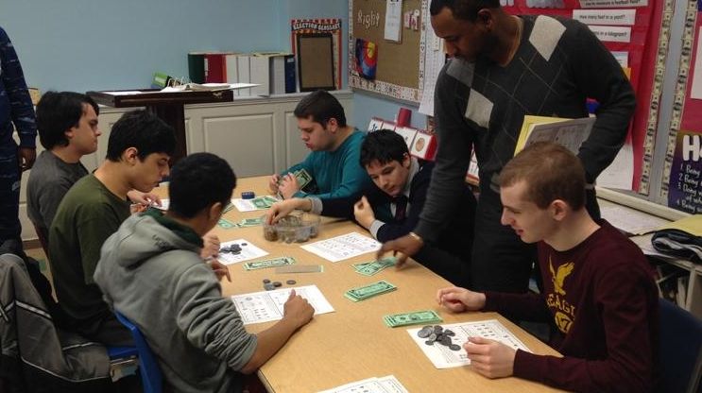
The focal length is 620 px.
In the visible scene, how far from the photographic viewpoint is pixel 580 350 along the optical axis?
4.91 ft

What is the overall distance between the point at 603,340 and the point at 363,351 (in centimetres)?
57

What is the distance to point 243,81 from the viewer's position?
4.99m

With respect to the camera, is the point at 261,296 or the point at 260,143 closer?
the point at 261,296

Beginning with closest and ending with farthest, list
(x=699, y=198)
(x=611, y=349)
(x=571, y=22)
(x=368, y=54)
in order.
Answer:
(x=611, y=349)
(x=571, y=22)
(x=699, y=198)
(x=368, y=54)

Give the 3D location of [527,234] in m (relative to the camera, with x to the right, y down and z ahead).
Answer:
(0.43, 0.09, 1.49)

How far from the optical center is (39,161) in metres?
2.42

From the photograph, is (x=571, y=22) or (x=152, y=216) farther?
(x=571, y=22)

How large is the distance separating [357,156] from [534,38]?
1147mm

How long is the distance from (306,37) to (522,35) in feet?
11.3

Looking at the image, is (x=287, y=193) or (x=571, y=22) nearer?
(x=571, y=22)

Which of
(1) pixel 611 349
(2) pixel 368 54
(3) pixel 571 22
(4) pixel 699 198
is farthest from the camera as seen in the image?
(2) pixel 368 54

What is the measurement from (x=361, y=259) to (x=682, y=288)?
1195 mm

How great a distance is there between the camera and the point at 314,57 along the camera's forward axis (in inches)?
203

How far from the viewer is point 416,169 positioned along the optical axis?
2.52 m

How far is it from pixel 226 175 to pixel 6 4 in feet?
12.1

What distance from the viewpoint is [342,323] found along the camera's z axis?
5.44 feet

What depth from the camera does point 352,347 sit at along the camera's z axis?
5.01 ft

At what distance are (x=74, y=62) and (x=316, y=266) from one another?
340cm

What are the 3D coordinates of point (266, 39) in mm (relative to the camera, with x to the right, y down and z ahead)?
(-710, -1327, 5203)

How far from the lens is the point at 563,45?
180 centimetres

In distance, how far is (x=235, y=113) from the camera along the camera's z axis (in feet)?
16.2

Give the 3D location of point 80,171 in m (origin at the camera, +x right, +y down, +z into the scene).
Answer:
(-1.10, -0.10, 2.51)
